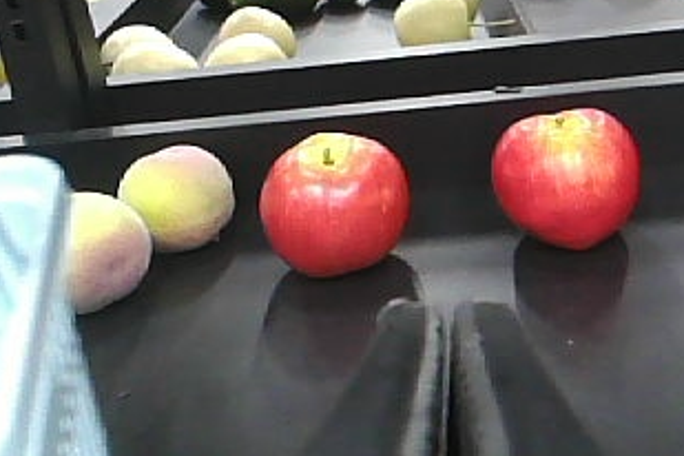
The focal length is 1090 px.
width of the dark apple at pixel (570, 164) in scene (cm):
9
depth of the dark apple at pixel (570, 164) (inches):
27
